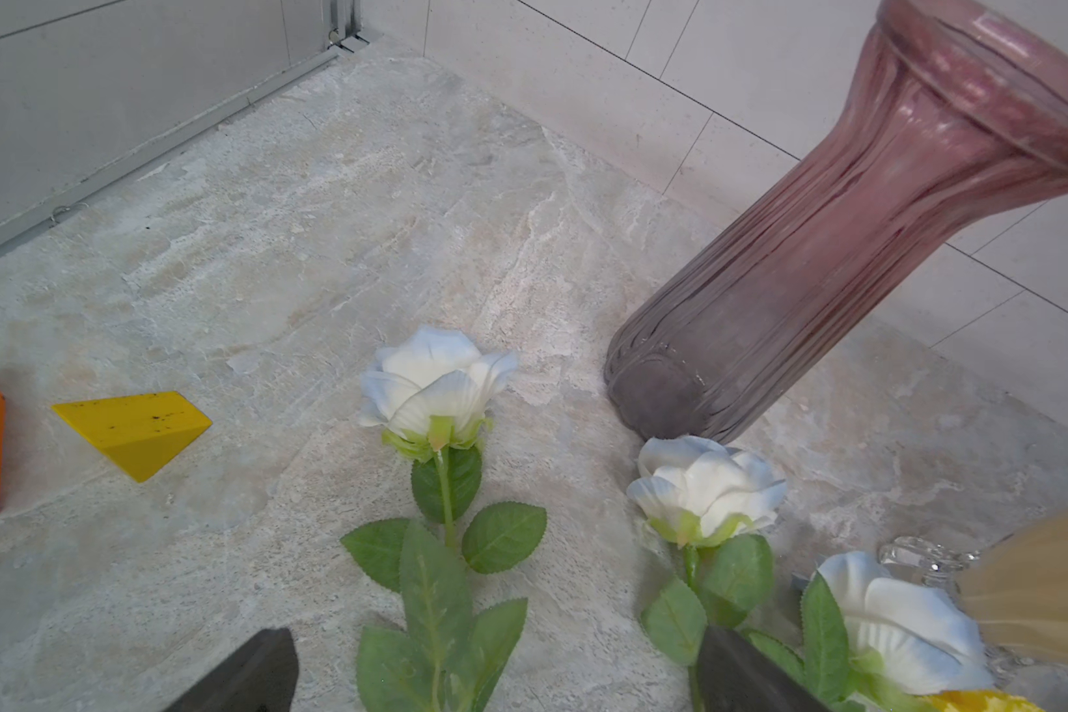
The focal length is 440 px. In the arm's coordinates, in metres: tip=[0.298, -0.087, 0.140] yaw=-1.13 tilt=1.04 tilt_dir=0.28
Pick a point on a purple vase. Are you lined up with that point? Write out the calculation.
Purple vase: at (978, 124)
Going straight down, the gripper lands at: (428, 656)
Offset right in the picture: about 0.141 m
Offset up in the picture: about 0.136 m
Picture right, in the arm's axes = (cos(yaw), sin(yaw)) = (cos(-1.13), sin(-1.13)) = (0.427, -0.904)
Picture up, in the arm's axes = (-sin(yaw), cos(yaw)) = (0.904, 0.427)
Move = offset right * picture right + offset up * picture up = 0.141 * (0.427, -0.904) + 0.136 * (0.904, 0.427) = (0.183, -0.069) m
Goal = tip + move = (0.298, -0.087) + (0.183, -0.069) = (0.481, -0.156) m
Distance to move = sqrt(0.183^2 + (-0.069)^2) = 0.196 m
Lined up (within 0.02 m)? 0.196 >= 0.02, so no
